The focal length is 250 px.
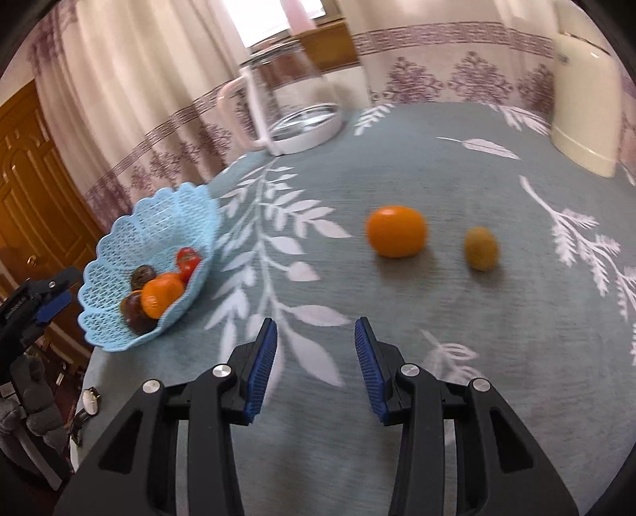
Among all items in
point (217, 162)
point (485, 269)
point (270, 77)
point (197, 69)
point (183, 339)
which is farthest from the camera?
point (217, 162)

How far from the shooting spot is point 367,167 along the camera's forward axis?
265mm

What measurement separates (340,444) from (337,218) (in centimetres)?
18.2

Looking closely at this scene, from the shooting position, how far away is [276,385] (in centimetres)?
13.7

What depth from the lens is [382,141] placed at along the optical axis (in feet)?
0.977

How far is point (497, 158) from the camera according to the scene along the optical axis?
199 mm

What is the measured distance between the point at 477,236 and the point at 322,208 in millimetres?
150

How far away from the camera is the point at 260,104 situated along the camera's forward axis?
32.5 cm

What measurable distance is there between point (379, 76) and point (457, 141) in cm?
25.4

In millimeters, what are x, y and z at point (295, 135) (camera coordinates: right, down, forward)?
(-33, -206, 360)

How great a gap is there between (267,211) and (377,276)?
0.158 m

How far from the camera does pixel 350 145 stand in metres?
0.320

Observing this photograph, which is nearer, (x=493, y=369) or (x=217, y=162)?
(x=493, y=369)

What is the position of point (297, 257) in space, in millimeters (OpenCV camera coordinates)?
(-16, -3, 206)

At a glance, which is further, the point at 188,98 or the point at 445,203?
the point at 188,98

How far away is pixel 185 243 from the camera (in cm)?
27.5

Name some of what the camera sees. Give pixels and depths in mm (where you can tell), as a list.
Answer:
- pink handle (254, 111): 333 mm
- small greenish-brown fruit (481, 247): 129 mm
- light blue lattice basket (119, 242): 257 mm
- wristwatch (90, 399)
- cream appliance (584, 91)

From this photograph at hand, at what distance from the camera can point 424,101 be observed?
1.321ft
